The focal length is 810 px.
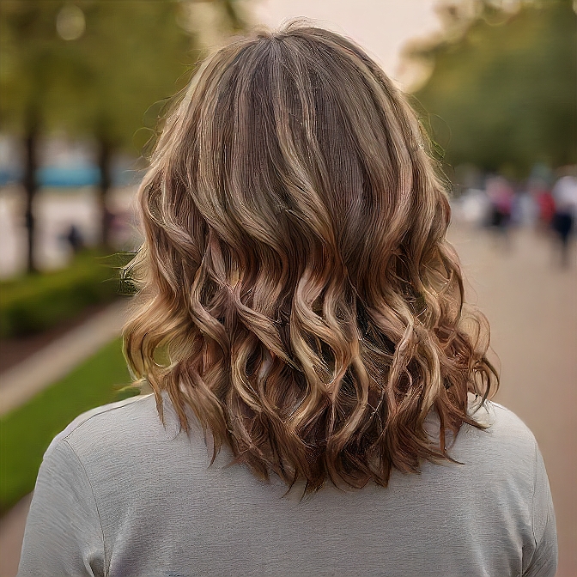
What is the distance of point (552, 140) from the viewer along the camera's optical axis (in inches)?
926

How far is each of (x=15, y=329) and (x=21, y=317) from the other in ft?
0.71

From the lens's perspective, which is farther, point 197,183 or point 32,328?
point 32,328

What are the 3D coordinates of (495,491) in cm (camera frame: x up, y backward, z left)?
(-33, -132, -34)

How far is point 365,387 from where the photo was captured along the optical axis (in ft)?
4.26

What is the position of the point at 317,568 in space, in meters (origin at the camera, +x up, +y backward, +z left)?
(-0.44, -1.28, -0.05)

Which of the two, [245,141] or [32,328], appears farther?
[32,328]

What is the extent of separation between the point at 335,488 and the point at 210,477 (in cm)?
20

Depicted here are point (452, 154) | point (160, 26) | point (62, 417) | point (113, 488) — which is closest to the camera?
point (113, 488)

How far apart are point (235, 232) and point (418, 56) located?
149 ft

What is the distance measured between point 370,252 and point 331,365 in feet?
0.66

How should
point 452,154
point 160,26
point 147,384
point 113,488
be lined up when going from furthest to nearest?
point 452,154
point 160,26
point 147,384
point 113,488

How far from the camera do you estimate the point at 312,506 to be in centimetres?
129

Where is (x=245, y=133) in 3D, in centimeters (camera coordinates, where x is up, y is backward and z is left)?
(26, -134, 7)

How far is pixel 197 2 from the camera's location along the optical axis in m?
12.1

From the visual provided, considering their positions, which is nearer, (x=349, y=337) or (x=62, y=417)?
(x=349, y=337)

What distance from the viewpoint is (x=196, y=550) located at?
1262 millimetres

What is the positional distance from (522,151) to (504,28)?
396 centimetres

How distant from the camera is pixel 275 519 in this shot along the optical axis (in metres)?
1.27

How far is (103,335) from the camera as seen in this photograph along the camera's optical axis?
12.8 meters

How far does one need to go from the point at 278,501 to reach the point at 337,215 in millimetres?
475

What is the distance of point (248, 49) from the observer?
1.43 metres

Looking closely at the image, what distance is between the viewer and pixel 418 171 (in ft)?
4.68
